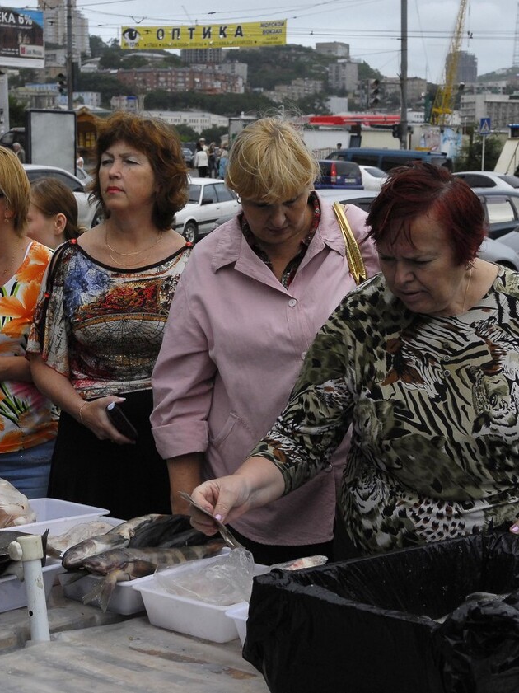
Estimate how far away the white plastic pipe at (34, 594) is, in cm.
230.5
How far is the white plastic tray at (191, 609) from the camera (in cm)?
232.2
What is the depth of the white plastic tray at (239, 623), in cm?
222.3
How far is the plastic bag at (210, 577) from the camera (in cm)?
244.9
